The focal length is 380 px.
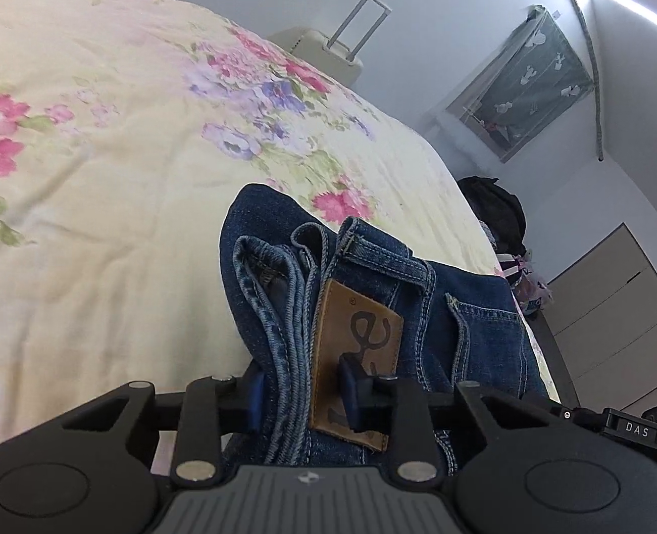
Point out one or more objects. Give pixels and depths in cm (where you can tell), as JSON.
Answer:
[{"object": "folded blue jeans", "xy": [473, 319]}, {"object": "floral bedspread", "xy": [69, 217], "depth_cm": 25.0}, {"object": "pale suitcase", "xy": [332, 43], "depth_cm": 169.4}, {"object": "dark bag", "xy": [496, 212], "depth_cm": 259.1}]

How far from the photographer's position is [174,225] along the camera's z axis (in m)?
0.320

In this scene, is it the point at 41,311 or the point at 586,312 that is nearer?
the point at 41,311

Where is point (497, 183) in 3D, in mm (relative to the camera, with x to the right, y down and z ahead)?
(1449, -715, 2950)

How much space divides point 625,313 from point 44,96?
3.629 m

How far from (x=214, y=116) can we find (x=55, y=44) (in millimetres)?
265

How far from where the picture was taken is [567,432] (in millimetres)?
64

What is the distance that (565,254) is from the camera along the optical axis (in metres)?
3.038

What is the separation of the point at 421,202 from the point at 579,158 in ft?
10.794

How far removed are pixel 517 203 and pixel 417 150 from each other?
2067mm

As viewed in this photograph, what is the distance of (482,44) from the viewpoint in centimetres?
195.6

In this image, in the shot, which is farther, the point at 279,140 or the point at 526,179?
the point at 526,179

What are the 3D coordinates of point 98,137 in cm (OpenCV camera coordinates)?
(-22.9, -13.2, 31.2)

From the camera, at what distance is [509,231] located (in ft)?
8.567

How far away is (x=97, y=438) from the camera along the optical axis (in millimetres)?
60

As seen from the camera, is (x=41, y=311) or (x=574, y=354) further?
(x=574, y=354)

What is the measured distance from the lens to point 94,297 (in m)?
0.234

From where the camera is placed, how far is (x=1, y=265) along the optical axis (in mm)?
191
